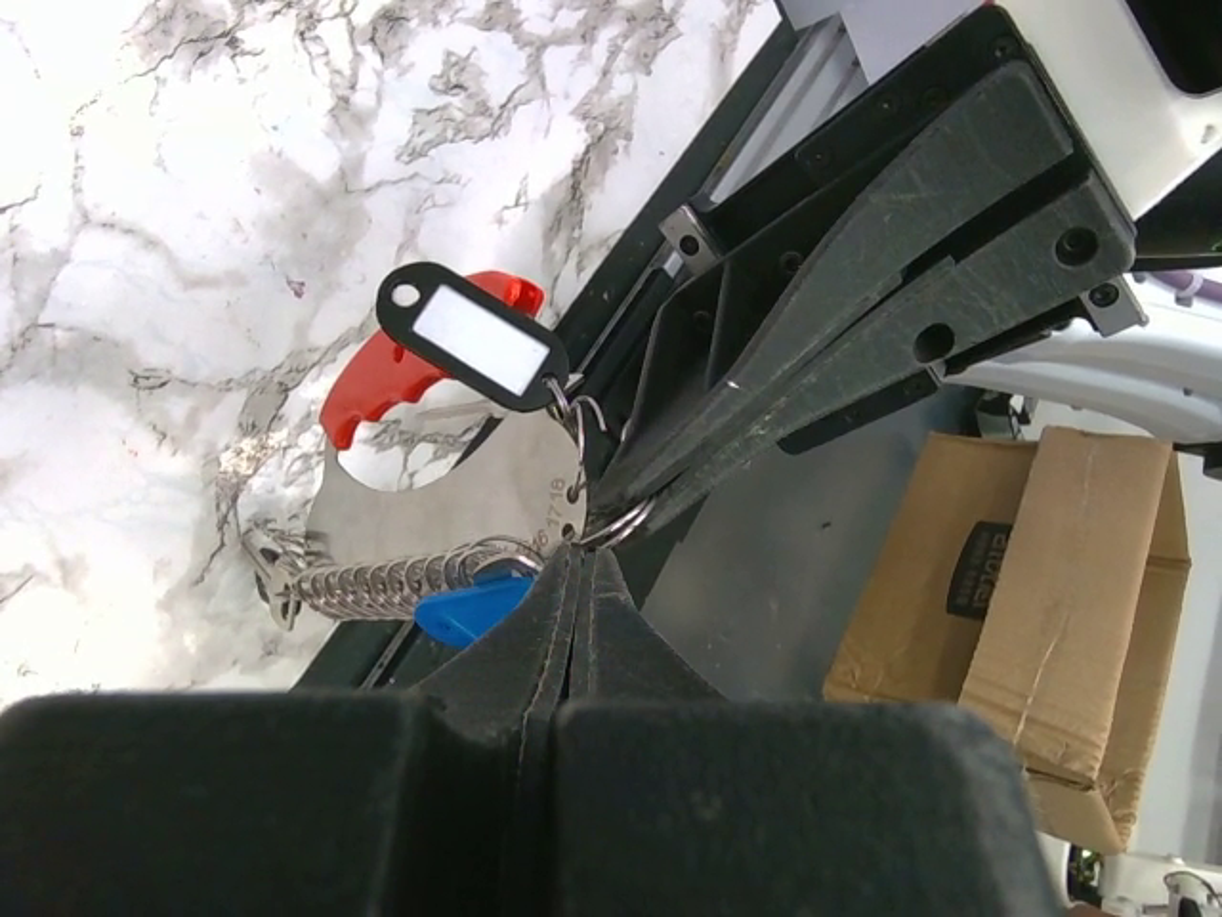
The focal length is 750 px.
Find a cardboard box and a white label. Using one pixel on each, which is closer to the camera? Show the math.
Cardboard box: at (1024, 593), depth: about 53.0 cm
White label: at (451, 323), depth: about 18.2 cm
Comparison: 18.2 < 53.0
Closer to the camera: white label
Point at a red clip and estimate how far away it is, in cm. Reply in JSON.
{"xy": [384, 377], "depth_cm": 23.8}
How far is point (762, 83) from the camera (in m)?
0.538
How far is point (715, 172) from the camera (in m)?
0.503
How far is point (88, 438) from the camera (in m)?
0.266
